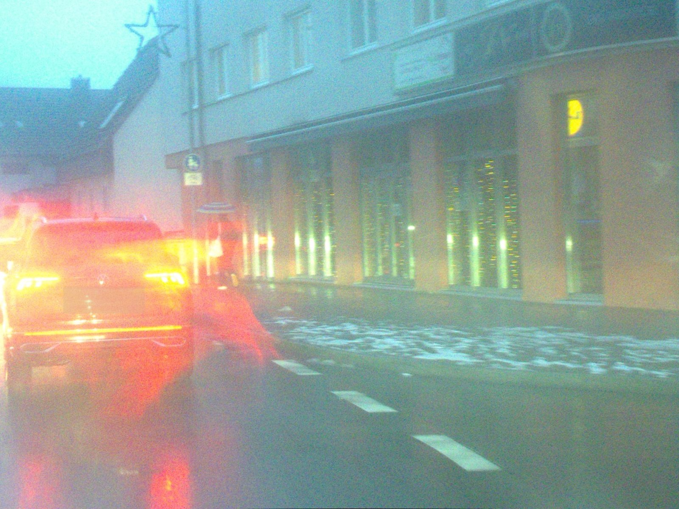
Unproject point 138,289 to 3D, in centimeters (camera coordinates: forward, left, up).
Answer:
(1333, 184, -32)

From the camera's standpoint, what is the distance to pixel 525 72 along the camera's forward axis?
20.9m

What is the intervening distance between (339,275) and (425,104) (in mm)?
6125

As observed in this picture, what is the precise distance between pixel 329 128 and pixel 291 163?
10.1 ft

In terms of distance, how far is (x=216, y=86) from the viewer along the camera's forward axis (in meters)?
37.4

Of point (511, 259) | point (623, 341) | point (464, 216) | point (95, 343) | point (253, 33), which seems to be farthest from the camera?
point (253, 33)

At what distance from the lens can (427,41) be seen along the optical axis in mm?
23907

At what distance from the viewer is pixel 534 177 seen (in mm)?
20903

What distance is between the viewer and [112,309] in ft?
43.4

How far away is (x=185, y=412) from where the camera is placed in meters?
13.3

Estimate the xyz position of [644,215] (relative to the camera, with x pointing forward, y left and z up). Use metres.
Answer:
(18.80, -3.96, 0.50)

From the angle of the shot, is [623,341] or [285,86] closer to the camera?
[623,341]

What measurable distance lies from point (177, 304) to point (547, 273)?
8.57 meters

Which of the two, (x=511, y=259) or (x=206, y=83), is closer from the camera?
(x=511, y=259)

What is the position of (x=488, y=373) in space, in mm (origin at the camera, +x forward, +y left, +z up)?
(14386, -1475, -1167)

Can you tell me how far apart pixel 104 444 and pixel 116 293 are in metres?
1.36

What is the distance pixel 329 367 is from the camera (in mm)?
15619

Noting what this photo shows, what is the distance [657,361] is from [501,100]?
25.4 ft

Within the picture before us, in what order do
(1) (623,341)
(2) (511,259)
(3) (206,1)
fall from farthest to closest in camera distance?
(3) (206,1)
(2) (511,259)
(1) (623,341)

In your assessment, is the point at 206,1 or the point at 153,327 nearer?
the point at 153,327

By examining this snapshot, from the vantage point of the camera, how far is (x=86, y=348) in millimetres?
13141

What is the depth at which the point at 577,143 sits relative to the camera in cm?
2010

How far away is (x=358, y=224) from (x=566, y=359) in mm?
13578
